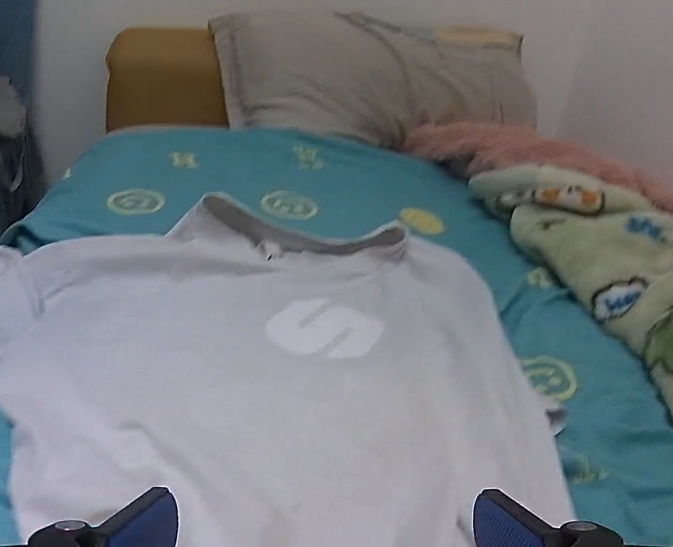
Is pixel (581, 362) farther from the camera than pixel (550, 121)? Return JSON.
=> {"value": false}
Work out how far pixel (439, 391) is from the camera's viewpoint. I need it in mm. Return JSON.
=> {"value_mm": 441}
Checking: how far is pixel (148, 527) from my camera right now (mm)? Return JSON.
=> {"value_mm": 111}
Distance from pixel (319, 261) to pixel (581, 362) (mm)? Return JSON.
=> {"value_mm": 312}
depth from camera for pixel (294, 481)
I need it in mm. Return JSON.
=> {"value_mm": 344}
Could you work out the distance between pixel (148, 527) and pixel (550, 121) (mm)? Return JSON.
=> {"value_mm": 1509}
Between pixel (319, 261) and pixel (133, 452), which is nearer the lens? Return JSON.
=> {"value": "pixel (133, 452)"}
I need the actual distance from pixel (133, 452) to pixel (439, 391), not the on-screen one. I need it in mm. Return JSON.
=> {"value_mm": 242}
